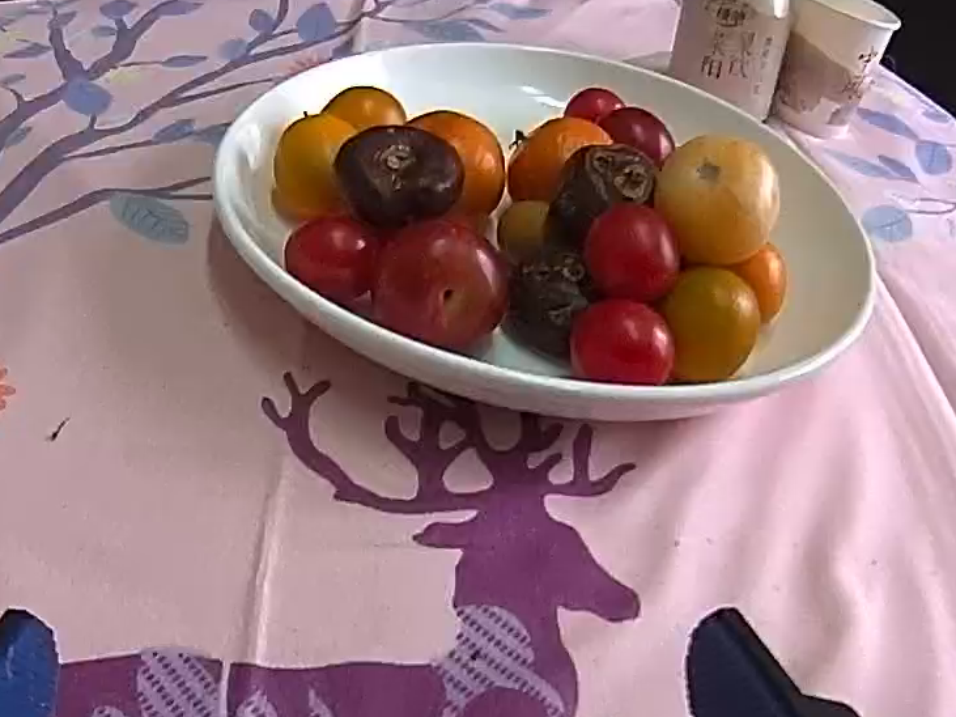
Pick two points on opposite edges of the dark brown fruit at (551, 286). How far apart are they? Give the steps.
Actual size ~ 3.4 cm
Opposite edges: (528, 346), (567, 249)
Apparent size = sqrt((567 - 528)**2 + (346 - 249)**2) = 105 px
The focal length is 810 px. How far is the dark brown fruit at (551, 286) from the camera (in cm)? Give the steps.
Distance from the camera = focal length * actual size / apparent size = 810 * 3.4 / 105 = 26.2 cm
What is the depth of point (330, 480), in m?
0.223
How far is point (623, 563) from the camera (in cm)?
20.6
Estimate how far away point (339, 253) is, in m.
0.242
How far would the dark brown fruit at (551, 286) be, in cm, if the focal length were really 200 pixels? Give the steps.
Distance from the camera = focal length * actual size / apparent size = 200 * 3.4 / 105 = 6.5 cm
